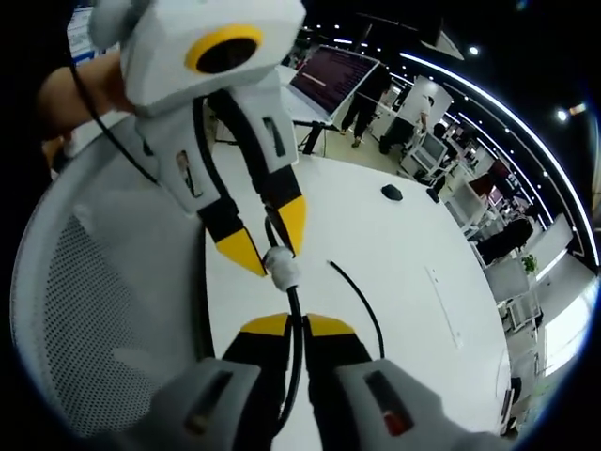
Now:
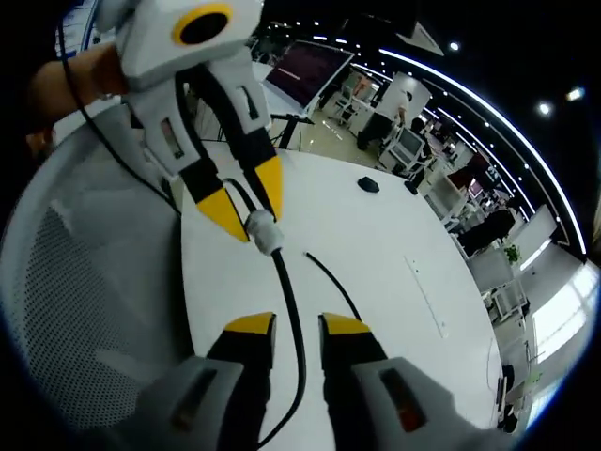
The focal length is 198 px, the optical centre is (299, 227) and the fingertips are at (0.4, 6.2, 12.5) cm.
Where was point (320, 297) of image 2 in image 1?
[342, 306]
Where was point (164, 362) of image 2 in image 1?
[183, 357]
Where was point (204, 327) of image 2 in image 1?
[222, 325]
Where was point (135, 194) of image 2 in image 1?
[155, 196]
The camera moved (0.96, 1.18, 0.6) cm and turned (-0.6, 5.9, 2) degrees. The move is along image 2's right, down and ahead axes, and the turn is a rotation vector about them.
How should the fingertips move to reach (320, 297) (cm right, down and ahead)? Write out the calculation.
Match in image 1: (342, 306)
Lens distortion: small
With the camera's turn undone = (342, 306) rotated by (0.6, -5.9, -2) degrees = (324, 301)
Shift in x = 324 - 320 = 4 px, too small to triangulate
Depth by eye: about 34.2 cm
Right of the camera: about 3.8 cm
Down from the camera: about 12.6 cm
From the fingertips = (right, down, depth) - fingertips = (3.8, 12.6, 34.2) - (0.4, 6.2, 12.5) = (3.4, 6.4, 21.7) cm
Would closing now pinch that exact spot? no
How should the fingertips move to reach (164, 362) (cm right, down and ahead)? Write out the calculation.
Match in image 1: (183, 357)
Lens distortion: too large to triangulate
Depth by eye: about 16.2 cm
Right of the camera: about -17.0 cm
Down from the camera: about 16.9 cm
From the fingertips = (right, down, depth) - fingertips = (-17.0, 16.9, 16.2) - (0.4, 6.2, 12.5) = (-17.4, 10.7, 3.7) cm
Would closing now pinch that exact spot? no
